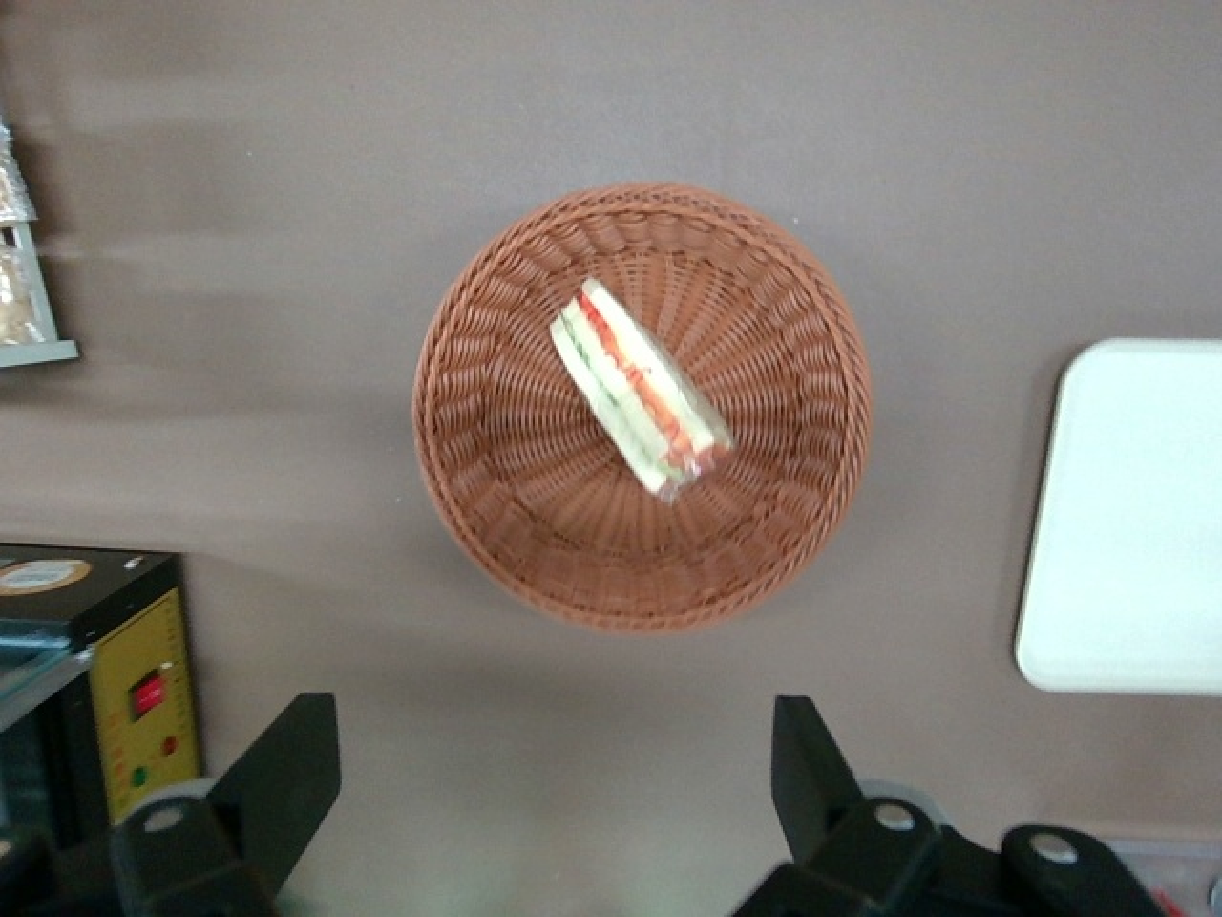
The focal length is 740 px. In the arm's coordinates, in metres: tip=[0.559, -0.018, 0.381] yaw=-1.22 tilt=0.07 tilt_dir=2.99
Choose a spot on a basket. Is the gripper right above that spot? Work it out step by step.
Basket: pixel (531, 488)
Going straight down, the gripper lands at: (614, 421)
Gap right in the picture ≈ -0.060 m
Gap up in the picture ≈ -0.045 m
Picture right, in the arm's axes = (cos(yaw), sin(yaw)) = (cos(-1.22), sin(-1.22)) = (0.344, -0.939)
Picture up, in the arm's axes = (-sin(yaw), cos(yaw)) = (0.939, 0.344)
Move = gap right × picture right + gap up × picture up = -0.060 × (0.344, -0.939) + (-0.045) × (0.939, 0.344) = (-0.063, 0.041) m
New position = tip + move = (0.559, -0.018) + (-0.063, 0.041) = (0.496, 0.023) m
Distance to move = √((-0.063)² + 0.041²) = 0.075 m
Lined up (within 0.02 m)? 0.075 ≥ 0.02, so no
